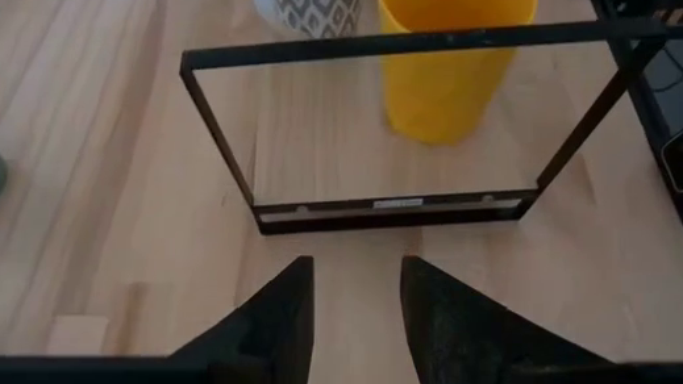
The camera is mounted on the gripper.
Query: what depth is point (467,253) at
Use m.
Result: 0.322 meters.
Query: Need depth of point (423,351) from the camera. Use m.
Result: 0.089 meters.
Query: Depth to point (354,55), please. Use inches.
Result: 7.0 inches.
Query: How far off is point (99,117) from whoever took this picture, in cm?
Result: 39.9 centimeters.
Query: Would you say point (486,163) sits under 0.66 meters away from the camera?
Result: Yes.
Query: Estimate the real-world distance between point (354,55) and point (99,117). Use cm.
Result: 32.4 centimeters.
